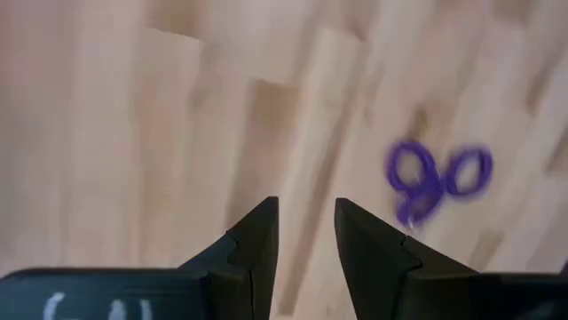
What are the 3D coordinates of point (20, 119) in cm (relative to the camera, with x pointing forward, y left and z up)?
(20.7, 19.3, 3.1)

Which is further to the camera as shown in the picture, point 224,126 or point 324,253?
point 324,253

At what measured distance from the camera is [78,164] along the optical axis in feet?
0.727

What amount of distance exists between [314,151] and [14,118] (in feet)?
0.743

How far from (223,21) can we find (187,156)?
10.7cm

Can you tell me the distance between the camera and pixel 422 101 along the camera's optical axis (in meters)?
0.251

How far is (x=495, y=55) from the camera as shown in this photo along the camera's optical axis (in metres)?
0.249

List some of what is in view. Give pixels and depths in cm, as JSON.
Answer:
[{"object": "keychains", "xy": [435, 178], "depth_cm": 26.9}]

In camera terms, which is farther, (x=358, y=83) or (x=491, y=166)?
(x=491, y=166)

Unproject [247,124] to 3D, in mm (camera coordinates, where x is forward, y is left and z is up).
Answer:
(233, 32, 31)

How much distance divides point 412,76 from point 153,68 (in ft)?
0.683

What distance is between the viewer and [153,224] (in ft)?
0.801

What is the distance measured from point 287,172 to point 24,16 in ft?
0.702

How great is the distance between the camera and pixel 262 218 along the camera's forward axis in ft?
0.277

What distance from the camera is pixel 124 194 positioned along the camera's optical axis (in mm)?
233

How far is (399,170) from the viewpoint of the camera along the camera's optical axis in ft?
0.872

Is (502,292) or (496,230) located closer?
(502,292)

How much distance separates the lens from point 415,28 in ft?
0.761
